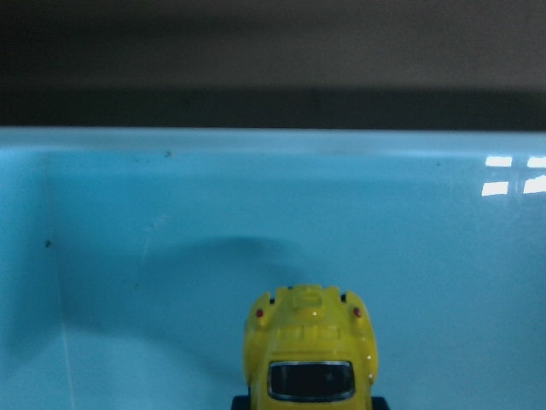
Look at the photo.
Is the spot at pixel (299, 204) less than 40 cm out from the lens? Reply YES or NO. YES
Compute the norm of the vector from the spot at pixel (490, 290) to the spot at pixel (108, 15). The distance is about 22.0 cm.
From this vantage point, how far off is the spot at pixel (490, 290)? About 18.9 cm.
Would you say the spot at pixel (136, 395) lies more than 9 cm from where the camera is? Reply YES or NO. YES
Estimate the camera's range to the spot at pixel (358, 382). Maybe 12.2 cm.
Report the depth value at the spot at pixel (496, 75). It's roughly 17.0 cm from the lens.
